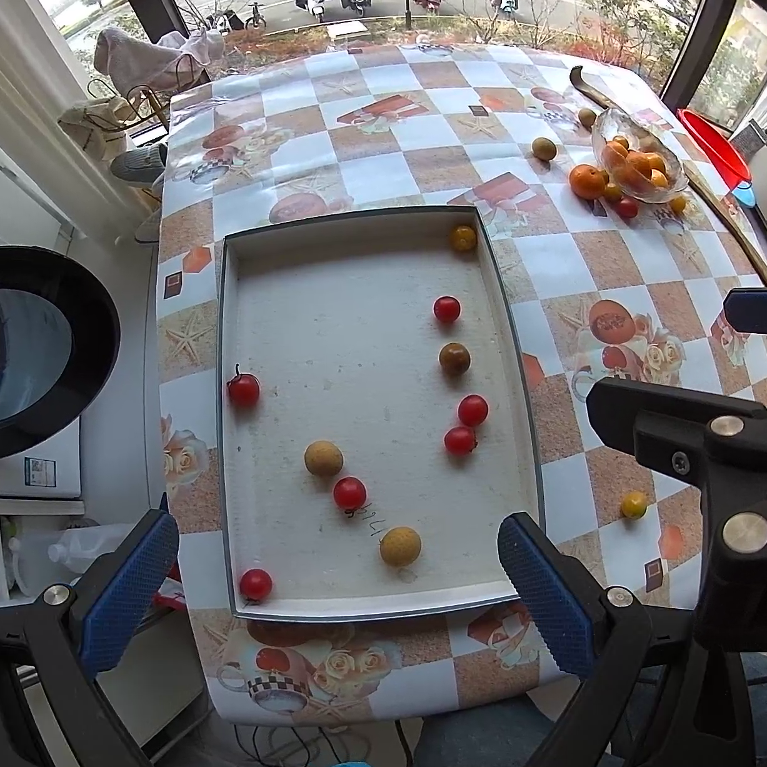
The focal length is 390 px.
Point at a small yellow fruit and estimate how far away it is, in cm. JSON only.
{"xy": [400, 549], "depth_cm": 23.0}
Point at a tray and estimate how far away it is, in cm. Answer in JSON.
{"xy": [327, 303], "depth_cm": 29.8}
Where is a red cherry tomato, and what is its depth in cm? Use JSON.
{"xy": [473, 407], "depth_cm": 24.9}
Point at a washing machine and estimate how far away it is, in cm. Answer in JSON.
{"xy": [21, 360], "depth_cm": 63.5}
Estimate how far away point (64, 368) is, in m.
0.59
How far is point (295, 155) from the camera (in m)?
0.34
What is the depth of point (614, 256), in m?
0.28
